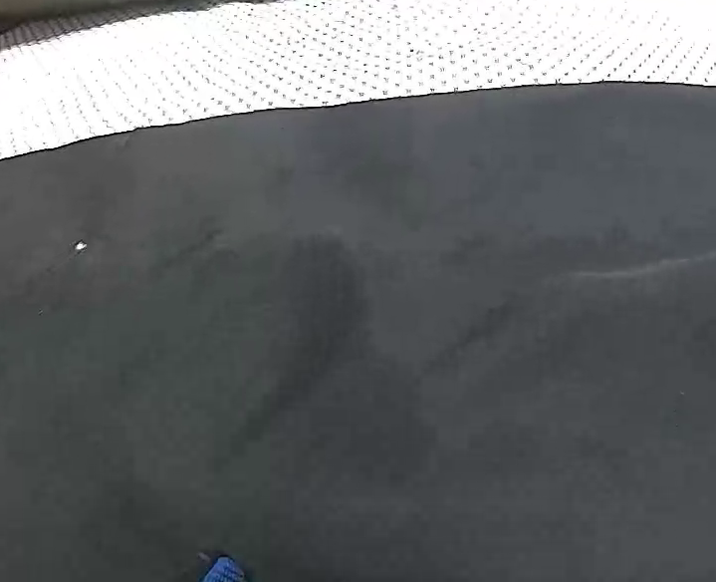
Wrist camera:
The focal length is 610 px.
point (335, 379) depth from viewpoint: 144 mm
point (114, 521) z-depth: 129 mm
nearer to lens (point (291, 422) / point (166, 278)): point (291, 422)
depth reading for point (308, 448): 133 mm
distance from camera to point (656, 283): 144 mm
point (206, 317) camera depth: 164 mm
